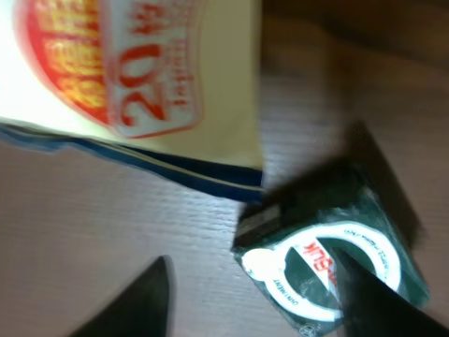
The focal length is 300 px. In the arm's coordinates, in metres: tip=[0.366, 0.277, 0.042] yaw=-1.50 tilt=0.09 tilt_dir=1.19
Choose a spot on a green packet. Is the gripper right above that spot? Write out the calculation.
Green packet: at (331, 216)
Where the gripper would land: (253, 199)
Offset right in the image ≈ 0.031 m
Offset up in the image ≈ 0.006 m (measured in the arm's xy plane; from this camera angle, the point appears below the landing spot)
Image right, in the arm's axes = (cos(yaw), sin(yaw)) = (cos(-1.50), sin(-1.50)) = (0.071, -0.997)
Image up, in the arm's axes = (-sin(yaw), cos(yaw)) = (0.997, 0.071)
Move = offset right * image right + offset up * image up = 0.031 * (0.071, -0.997) + 0.006 * (0.997, 0.071) = (0.008, -0.030) m
Target = tip + move = (0.366, 0.277) + (0.008, -0.030) = (0.374, 0.247) m
Distance to move = sqrt(0.008^2 + (-0.030)^2) = 0.031 m
Lined up (within 0.02 m)? 0.031 >= 0.02, so no
